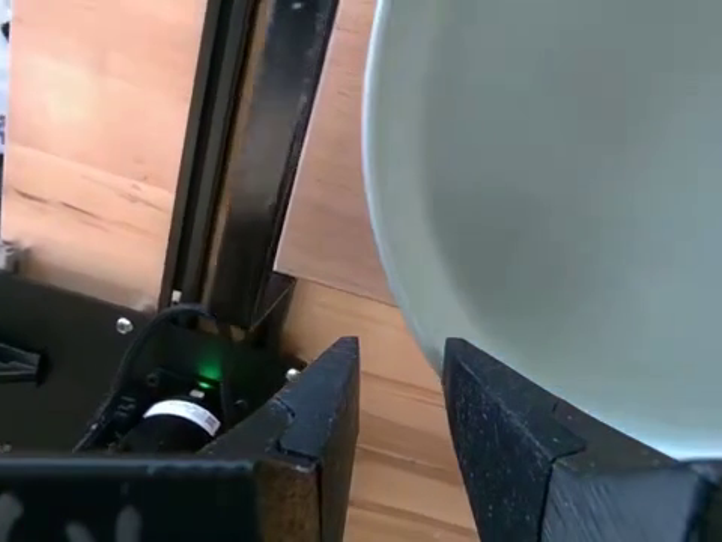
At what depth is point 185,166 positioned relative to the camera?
0.276 m

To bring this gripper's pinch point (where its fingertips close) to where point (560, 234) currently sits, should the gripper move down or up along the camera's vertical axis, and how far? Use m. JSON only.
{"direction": "up", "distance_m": 0.030}

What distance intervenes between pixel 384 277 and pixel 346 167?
33 mm

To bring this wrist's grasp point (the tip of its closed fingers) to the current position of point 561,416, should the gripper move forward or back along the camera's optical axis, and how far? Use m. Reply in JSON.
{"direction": "back", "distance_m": 0.040}

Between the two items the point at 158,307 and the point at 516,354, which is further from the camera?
the point at 158,307

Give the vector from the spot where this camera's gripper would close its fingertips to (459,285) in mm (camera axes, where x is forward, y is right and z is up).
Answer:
(19, 15, 16)

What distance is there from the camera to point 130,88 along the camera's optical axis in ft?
0.903

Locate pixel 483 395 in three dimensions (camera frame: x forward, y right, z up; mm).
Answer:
(80, 20, -20)

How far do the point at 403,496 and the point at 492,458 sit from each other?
0.297 m

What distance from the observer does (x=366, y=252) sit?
13.8 cm

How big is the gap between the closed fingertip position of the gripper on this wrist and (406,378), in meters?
0.213

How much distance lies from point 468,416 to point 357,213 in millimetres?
67

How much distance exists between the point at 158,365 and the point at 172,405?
3.2 cm

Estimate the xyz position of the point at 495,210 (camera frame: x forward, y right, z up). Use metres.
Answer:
(0.128, 0.035, 0.016)

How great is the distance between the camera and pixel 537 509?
0.063m

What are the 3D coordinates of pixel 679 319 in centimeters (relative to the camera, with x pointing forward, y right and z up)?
(13.5, 8.9, -1.4)

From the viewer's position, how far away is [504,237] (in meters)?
0.130

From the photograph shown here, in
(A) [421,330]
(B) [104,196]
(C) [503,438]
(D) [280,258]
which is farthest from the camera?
(B) [104,196]

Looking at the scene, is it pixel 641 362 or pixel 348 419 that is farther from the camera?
pixel 641 362

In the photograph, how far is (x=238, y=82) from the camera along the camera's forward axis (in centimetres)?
26.5

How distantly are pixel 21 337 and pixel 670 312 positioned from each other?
34.3 cm

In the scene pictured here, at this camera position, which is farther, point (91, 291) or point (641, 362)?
point (91, 291)

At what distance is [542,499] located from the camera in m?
0.062

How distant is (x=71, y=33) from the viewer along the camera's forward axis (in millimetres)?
269

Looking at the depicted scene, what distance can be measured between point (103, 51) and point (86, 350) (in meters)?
0.176

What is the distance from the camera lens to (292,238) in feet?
0.457

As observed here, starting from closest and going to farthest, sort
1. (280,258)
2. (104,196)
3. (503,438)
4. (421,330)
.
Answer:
(503,438) → (421,330) → (280,258) → (104,196)
